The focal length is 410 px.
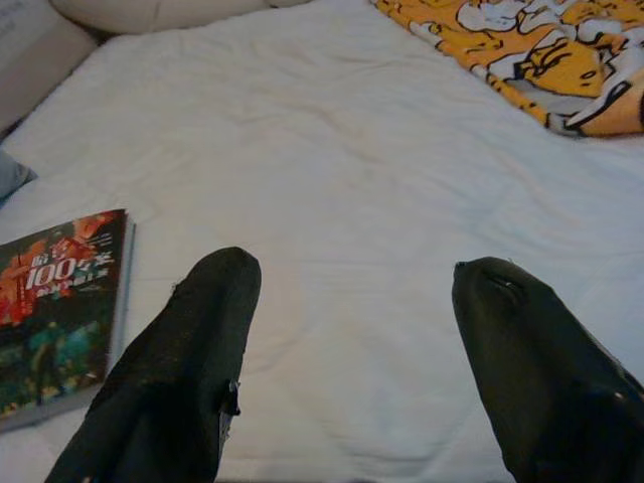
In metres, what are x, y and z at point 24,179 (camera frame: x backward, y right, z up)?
(-0.540, -0.397, 0.085)

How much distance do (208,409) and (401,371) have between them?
24.0cm

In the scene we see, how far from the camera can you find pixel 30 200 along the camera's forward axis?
19.68 inches

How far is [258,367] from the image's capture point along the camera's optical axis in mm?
297

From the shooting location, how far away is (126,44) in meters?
0.982

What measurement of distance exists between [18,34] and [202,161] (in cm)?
60.9

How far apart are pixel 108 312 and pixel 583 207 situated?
418mm

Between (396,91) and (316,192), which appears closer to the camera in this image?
(316,192)

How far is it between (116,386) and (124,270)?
346mm

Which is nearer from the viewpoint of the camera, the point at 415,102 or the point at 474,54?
the point at 415,102

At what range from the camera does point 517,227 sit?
36.6cm

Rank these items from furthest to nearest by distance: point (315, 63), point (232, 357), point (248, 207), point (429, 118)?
1. point (315, 63)
2. point (429, 118)
3. point (248, 207)
4. point (232, 357)

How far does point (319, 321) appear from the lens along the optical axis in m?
0.319

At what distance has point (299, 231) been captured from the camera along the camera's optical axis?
397 millimetres

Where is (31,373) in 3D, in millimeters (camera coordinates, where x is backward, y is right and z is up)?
(-293, -210, -92)

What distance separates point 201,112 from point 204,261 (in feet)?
1.969

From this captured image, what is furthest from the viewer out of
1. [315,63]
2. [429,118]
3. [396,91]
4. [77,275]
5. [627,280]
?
[315,63]

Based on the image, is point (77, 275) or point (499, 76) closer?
point (77, 275)

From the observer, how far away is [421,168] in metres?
0.449

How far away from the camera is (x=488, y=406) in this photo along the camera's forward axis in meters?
0.082

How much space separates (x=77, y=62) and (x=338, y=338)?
3.190 ft

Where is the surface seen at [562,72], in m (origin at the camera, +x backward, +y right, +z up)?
(-0.532, 0.307, 0.222)

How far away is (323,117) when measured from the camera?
22.32 inches
